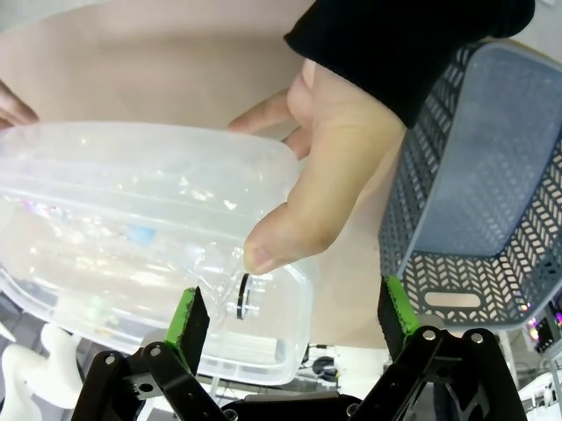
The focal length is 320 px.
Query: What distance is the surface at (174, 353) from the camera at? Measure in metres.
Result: about 0.095 metres
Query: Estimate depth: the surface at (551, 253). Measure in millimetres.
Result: about 285 millimetres
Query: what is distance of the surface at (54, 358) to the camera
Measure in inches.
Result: about 24.7 inches
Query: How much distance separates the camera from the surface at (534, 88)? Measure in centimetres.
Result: about 24.3 centimetres
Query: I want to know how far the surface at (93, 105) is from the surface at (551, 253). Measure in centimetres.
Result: about 58.5 centimetres
